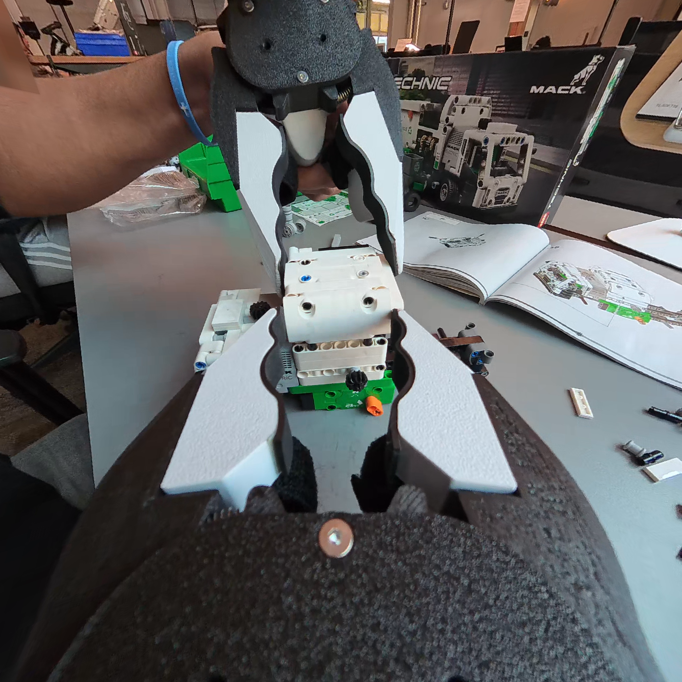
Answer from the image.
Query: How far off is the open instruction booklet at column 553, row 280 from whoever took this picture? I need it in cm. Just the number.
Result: 29.5
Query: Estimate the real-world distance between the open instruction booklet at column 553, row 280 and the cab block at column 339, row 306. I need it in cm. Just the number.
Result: 26.9
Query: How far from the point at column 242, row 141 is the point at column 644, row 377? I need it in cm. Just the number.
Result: 32.8
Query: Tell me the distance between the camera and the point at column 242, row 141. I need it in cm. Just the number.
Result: 15.7
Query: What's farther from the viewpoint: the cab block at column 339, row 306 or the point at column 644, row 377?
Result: point at column 644, row 377
